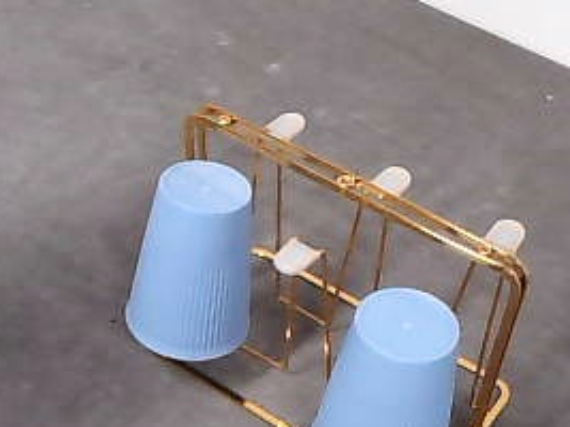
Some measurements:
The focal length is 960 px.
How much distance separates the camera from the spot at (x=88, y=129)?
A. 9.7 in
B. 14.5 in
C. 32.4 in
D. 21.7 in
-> C. 32.4 in
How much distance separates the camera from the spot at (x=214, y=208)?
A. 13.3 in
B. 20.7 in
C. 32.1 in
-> B. 20.7 in
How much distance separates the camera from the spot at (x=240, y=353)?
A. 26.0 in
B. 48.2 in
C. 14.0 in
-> A. 26.0 in
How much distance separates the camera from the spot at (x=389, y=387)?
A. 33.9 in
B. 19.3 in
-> B. 19.3 in
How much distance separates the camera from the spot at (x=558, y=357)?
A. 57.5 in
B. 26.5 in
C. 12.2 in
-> B. 26.5 in
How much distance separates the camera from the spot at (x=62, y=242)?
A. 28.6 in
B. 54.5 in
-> A. 28.6 in
